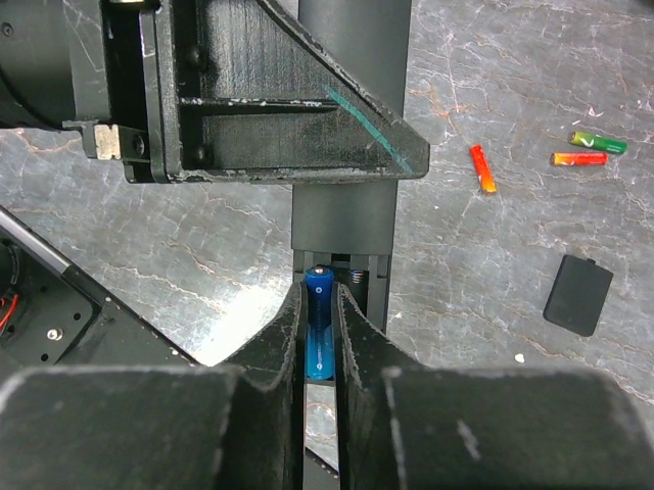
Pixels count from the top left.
Which is more close to camera, the spot at pixel x=582, y=188 or the blue battery at x=319, y=325?
the blue battery at x=319, y=325

Please compare the spot at pixel x=445, y=250 and the remote at x=344, y=230 and say which is nearer to the camera.
the remote at x=344, y=230

For this image, determine the depth of the spot at pixel x=245, y=317. Answer in centimeters.
about 32.9 cm

Work out whether the spot at pixel x=47, y=117 or the spot at pixel x=459, y=322 is the more distant one.
the spot at pixel x=459, y=322

What margin of depth does the spot at pixel x=527, y=145 have over the spot at pixel x=489, y=385, in centimeters?
about 31.2 cm

